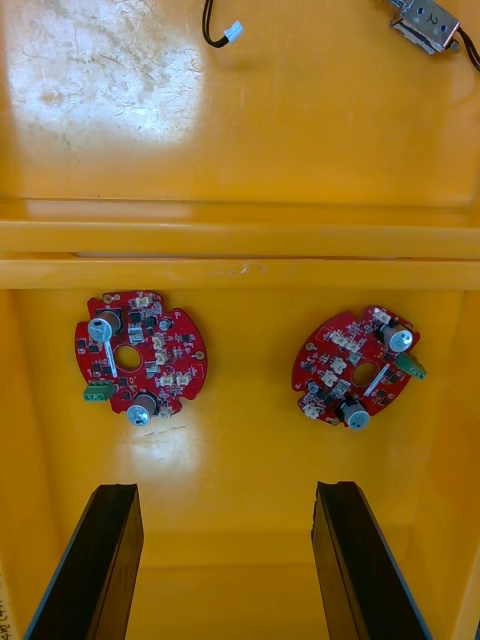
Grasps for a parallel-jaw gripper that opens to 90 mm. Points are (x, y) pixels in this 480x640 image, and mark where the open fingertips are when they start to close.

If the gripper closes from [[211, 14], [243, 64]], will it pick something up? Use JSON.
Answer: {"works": true}

